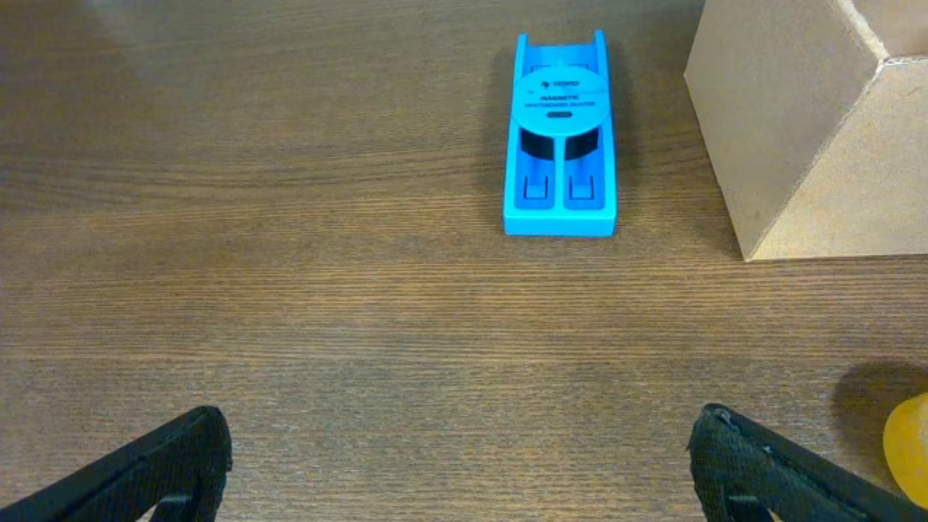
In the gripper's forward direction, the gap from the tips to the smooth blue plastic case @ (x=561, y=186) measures 147 mm.
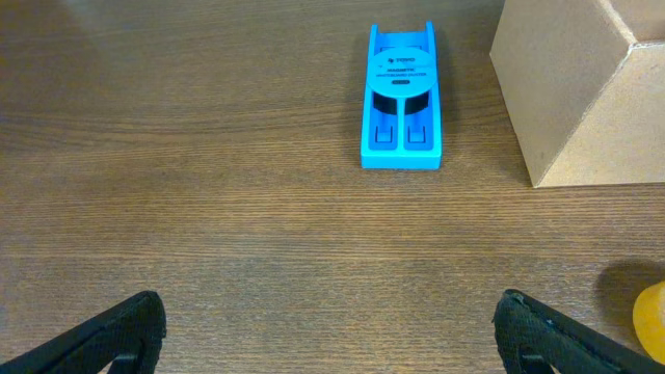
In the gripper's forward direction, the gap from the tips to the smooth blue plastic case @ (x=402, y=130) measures 149 mm.
